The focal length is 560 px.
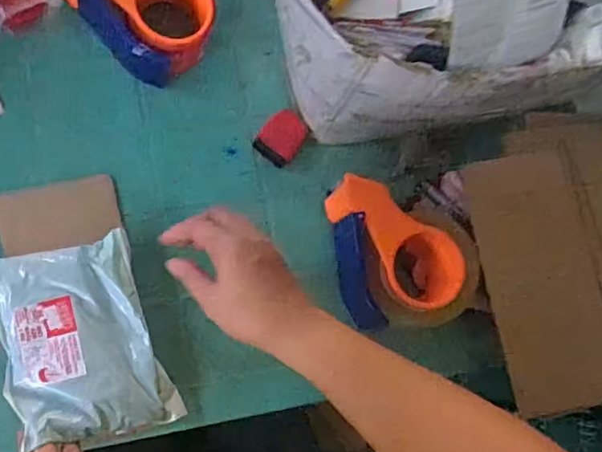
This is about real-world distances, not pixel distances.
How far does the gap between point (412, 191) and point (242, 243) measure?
28.2 cm

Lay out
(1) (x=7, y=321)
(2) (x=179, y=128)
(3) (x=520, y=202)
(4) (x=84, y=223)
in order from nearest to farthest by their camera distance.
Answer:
(1) (x=7, y=321) < (4) (x=84, y=223) < (2) (x=179, y=128) < (3) (x=520, y=202)

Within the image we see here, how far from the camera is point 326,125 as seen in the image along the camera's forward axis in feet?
1.943

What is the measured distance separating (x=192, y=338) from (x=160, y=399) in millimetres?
73

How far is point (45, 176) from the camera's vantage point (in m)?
0.539

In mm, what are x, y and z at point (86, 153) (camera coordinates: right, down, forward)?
(-221, -73, 553)

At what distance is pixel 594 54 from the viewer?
554 millimetres

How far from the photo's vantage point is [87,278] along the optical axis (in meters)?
0.491

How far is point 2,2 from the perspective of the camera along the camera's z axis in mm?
530

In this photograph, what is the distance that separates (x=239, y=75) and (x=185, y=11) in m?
0.083

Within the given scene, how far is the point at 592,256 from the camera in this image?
61.3 cm

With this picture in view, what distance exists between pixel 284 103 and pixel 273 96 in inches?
0.53

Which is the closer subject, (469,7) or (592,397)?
(469,7)

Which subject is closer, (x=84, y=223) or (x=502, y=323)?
(x=84, y=223)

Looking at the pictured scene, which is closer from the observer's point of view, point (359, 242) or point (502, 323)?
point (359, 242)

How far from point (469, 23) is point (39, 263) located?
0.419 meters

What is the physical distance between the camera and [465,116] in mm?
590

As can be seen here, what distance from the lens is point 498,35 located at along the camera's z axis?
0.519 m

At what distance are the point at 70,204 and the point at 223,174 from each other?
0.159 m

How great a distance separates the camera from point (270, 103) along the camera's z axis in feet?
1.977

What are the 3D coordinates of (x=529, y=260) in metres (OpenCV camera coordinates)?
(0.237, 0.042, 0.643)

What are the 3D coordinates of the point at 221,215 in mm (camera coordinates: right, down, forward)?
(-67, -7, 450)

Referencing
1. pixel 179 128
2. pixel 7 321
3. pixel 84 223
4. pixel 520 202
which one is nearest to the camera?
pixel 7 321
